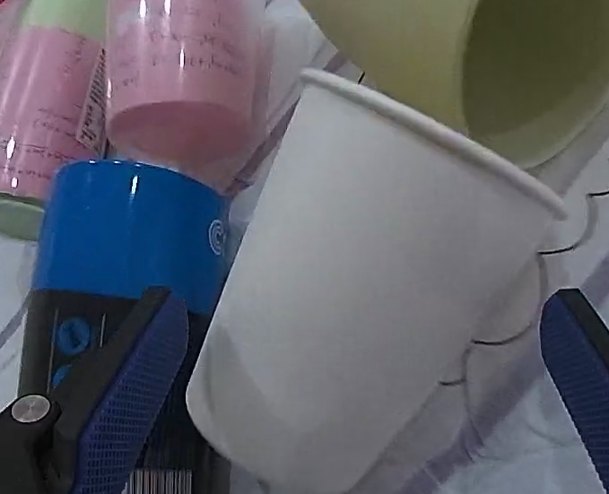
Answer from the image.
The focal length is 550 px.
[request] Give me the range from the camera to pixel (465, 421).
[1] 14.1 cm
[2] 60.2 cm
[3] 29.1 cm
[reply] [1] 14.1 cm
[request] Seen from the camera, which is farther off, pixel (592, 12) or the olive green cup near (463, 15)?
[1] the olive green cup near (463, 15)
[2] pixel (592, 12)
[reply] [2] pixel (592, 12)
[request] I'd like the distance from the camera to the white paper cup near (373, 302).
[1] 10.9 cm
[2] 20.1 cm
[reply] [1] 10.9 cm
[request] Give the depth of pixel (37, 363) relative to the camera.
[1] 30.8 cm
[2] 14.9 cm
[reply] [2] 14.9 cm
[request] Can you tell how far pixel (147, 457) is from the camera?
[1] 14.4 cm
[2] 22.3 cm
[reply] [1] 14.4 cm
